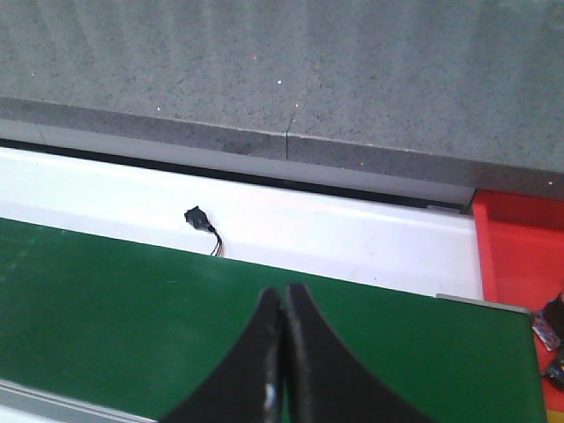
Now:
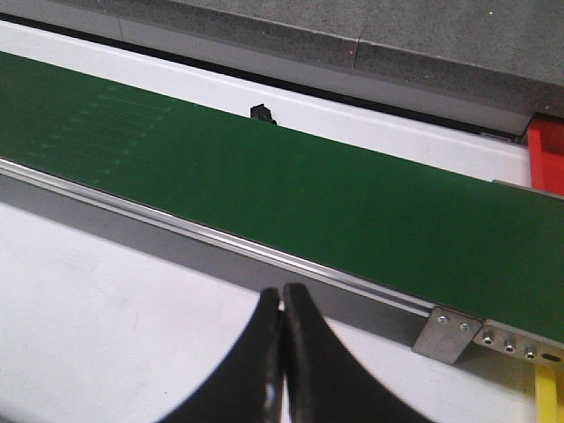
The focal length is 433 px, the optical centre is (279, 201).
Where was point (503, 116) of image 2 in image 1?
[446, 191]
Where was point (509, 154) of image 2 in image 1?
[457, 229]
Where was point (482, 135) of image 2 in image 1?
[428, 208]
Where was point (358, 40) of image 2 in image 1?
[286, 135]
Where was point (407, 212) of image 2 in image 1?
hidden
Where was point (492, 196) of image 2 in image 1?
[438, 318]
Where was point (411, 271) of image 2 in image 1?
out of view
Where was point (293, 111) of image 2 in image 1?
[232, 207]
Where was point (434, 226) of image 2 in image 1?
[380, 372]
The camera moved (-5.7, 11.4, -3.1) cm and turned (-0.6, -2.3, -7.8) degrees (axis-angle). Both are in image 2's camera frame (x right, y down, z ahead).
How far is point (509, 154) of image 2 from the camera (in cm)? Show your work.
Same point in image 1: (457, 229)
Lens distortion: small
Without the rotation = (457, 229) rotated by (0.6, 2.3, 7.8) degrees = (472, 250)
Disparity in y = 250 - 154 = 96 px
Pixels from centre = 250 - 201 = 49 px
Depth = (focal length * move down - pixels from centre * move ahead) / disparity = (433 * 11.4 - 49 * (-3.1)) / 96 = (4936.2 - (-151.9)) / 96 = 5088.1 / 96 = 53.0 cm
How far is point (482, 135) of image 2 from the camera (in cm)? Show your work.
Same point in image 1: (428, 208)
Lens distortion: small
Without the rotation = (428, 208) rotated by (0.6, 2.3, 7.8) degrees = (446, 225)
Disparity in y = 225 - 135 = 90 px
Pixels from centre = 225 - 201 = 24 px
Depth = (focal length * move down - pixels from centre * move ahead) / disparity = (433 * 11.4 - 24 * (-3.1)) / 90 = (4936.2 - (-74.4)) / 90 = 5010.6 / 90 = 55.7 cm
